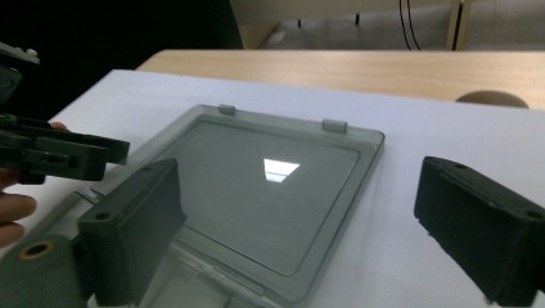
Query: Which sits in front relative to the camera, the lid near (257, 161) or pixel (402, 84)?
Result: lid near (257, 161)
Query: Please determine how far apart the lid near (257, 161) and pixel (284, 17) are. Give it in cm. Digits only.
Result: 142.4
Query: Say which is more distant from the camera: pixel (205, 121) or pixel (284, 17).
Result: pixel (284, 17)
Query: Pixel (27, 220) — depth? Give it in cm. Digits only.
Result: 27.7
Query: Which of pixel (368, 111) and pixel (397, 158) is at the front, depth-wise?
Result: pixel (397, 158)
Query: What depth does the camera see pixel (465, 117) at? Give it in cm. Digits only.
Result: 20.1
